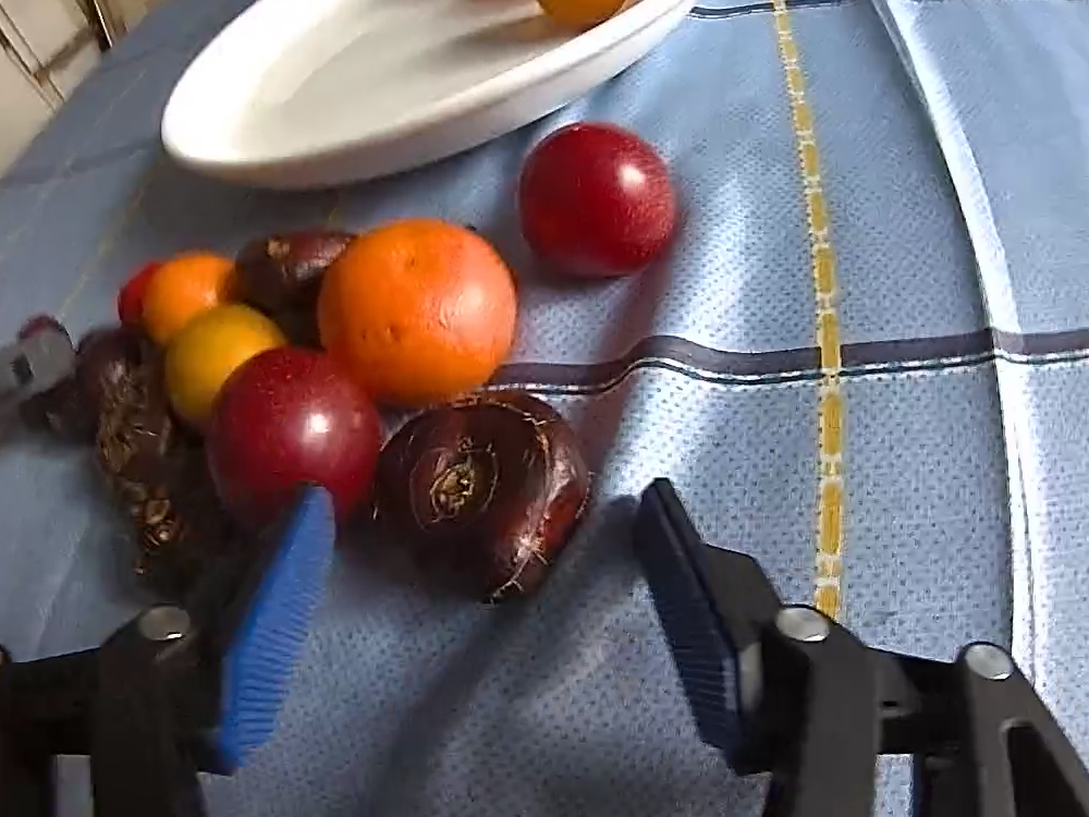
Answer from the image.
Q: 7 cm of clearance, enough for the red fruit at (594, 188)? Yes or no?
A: Yes.
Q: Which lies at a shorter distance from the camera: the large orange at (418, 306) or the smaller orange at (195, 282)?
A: The large orange.
